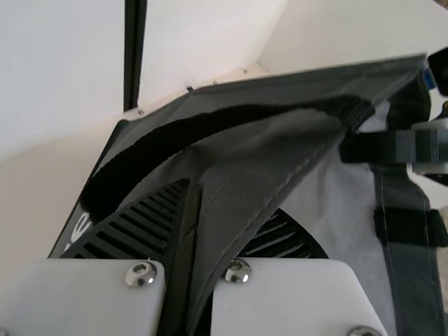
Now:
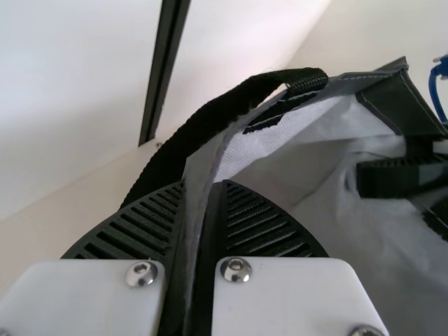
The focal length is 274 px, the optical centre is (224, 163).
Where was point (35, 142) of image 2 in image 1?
[43, 93]
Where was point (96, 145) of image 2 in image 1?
[88, 106]
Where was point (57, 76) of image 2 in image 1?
[55, 45]
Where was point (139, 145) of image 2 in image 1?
[124, 112]
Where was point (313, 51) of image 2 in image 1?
[276, 46]
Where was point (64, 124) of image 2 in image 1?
[62, 83]
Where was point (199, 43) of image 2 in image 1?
[161, 32]
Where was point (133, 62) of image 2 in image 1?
[109, 42]
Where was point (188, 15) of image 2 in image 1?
[146, 10]
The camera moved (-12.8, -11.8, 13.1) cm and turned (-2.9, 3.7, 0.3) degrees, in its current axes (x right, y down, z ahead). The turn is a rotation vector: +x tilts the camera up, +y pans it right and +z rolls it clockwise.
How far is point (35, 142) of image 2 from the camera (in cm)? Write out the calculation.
Same point in image 1: (43, 93)
Lens distortion: small
Corrected for the turn = (43, 93) rotated by (2.9, -3.7, -0.3) degrees = (13, 75)
Parallax in y = 75 - 142 = -67 px
Pixels from centre = 75 - 163 = -88 px
Depth = (focal length * move down - pixels from centre * move ahead) / parallax = (274 * (-11.8) - (-88) * 13.1) / (-67) = (-3233.2 - (-1152.8)) / (-67) = -2080.4 / (-67) = 31.1 cm
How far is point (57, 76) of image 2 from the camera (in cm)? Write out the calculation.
Same point in image 1: (55, 45)
Lens distortion: small
Corrected for the turn = (55, 45) rotated by (2.9, -3.7, -0.3) degrees = (24, 23)
Parallax in y = 23 - 76 = -53 px
Pixels from centre = 23 - 163 = -140 px
Depth = (focal length * move down - pixels from centre * move ahead) / parallax = (274 * (-11.8) - (-140) * 13.1) / (-53) = (-3233.2 - (-1834)) / (-53) = -1399.2 / (-53) = 26.4 cm
